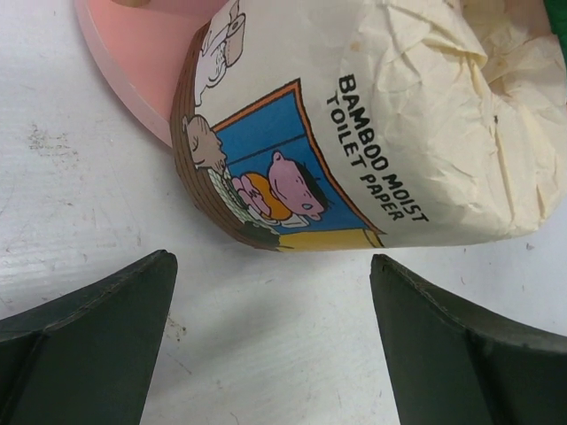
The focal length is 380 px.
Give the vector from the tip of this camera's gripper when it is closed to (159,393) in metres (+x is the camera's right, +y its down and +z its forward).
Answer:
(-0.050, 0.062, 0.019)

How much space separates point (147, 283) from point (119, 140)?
0.303ft

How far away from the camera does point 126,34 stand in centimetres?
16.6

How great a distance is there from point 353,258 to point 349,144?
0.170 metres

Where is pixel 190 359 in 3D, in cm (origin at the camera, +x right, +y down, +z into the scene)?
(-4.4, 6.9, 18.0)

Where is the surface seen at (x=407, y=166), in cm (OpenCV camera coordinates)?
(3.0, -1.1, 9.1)

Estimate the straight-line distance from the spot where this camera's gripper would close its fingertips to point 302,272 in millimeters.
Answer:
84

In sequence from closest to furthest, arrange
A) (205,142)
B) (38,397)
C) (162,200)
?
(38,397)
(205,142)
(162,200)

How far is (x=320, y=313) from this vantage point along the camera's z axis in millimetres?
230

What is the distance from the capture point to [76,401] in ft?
0.264

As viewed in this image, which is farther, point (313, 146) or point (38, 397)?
point (313, 146)

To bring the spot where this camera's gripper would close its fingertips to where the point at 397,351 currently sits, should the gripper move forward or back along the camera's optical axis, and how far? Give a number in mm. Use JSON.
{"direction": "back", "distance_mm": 37}

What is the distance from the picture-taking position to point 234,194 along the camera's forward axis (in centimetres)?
13.8

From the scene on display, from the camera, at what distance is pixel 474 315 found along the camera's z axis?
8.5 cm

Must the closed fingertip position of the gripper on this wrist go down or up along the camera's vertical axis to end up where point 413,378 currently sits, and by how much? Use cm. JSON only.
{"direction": "down", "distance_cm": 2.4}

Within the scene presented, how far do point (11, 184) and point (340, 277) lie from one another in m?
0.182

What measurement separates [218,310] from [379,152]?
0.132m

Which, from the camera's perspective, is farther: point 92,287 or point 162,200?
point 162,200

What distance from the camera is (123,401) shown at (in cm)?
10.4

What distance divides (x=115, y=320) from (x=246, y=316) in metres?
0.110

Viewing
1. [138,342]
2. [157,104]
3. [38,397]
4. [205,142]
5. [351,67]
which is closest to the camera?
[38,397]

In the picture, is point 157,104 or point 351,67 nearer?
point 351,67

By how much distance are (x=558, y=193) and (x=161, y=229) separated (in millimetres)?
161

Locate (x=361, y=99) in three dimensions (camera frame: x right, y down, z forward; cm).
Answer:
(1.8, -2.6, 9.0)

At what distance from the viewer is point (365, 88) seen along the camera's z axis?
0.089 meters

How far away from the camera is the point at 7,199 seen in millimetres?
152

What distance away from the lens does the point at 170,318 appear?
179mm
